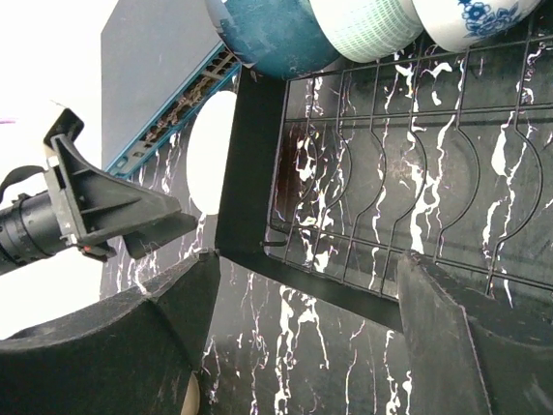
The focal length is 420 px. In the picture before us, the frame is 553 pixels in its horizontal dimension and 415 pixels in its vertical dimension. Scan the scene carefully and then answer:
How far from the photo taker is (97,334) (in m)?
0.08

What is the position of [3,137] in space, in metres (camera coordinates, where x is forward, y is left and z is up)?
(0.774, 0.464, 0.120)

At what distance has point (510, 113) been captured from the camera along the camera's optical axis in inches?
9.31

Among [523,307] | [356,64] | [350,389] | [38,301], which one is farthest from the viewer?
[38,301]

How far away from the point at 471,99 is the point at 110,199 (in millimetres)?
300

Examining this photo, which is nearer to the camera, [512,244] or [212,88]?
[512,244]

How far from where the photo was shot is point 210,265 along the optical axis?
0.14m

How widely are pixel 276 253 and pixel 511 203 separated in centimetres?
23.2

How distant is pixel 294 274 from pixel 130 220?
5.98 inches

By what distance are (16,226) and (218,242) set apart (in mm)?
177

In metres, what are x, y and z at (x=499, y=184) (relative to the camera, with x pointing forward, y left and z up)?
(0.239, -0.135, 0.014)

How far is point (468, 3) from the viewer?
177 mm

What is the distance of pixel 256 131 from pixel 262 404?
0.862 ft

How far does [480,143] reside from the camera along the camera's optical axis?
251mm

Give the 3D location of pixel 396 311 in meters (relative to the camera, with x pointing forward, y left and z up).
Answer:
(0.276, -0.082, -0.070)

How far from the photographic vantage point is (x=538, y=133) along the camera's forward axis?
0.730 feet

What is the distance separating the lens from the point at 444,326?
0.279 feet

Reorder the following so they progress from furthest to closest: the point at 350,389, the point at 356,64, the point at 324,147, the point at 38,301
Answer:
the point at 38,301
the point at 324,147
the point at 356,64
the point at 350,389

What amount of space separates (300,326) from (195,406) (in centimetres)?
21.2

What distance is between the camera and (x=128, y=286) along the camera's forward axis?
2.419 ft

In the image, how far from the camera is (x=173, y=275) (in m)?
0.12

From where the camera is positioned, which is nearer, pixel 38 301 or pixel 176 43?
pixel 176 43

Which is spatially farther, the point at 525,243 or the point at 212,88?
the point at 212,88
